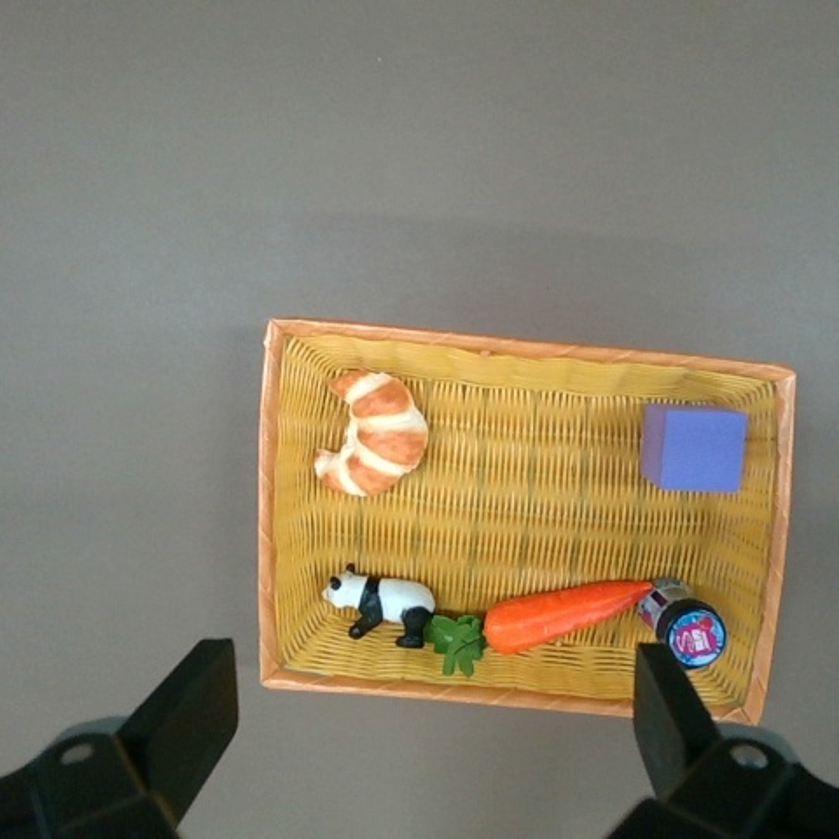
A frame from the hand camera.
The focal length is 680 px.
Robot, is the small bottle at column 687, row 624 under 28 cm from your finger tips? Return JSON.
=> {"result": false}
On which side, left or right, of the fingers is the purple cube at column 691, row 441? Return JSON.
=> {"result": "right"}
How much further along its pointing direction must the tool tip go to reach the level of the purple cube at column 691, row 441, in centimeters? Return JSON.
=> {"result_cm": 34.1}
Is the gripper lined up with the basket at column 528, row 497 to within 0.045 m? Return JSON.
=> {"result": false}
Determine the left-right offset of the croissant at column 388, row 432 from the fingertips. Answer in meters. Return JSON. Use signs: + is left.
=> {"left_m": 0.057}
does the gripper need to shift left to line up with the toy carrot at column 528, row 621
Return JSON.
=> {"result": false}
